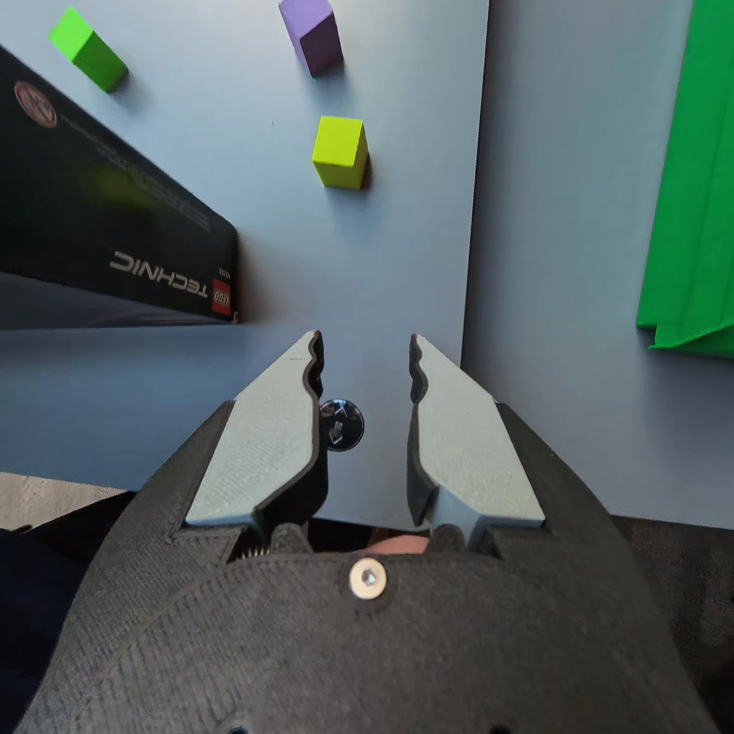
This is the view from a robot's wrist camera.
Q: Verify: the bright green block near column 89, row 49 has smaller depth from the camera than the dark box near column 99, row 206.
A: nope
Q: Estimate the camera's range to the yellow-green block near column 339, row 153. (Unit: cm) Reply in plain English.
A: The depth is 17.8 cm.
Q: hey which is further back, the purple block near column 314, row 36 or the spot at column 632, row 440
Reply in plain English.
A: The farther one is the spot at column 632, row 440.
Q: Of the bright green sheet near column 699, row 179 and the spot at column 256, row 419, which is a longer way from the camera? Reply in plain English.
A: The bright green sheet near column 699, row 179 is further away.
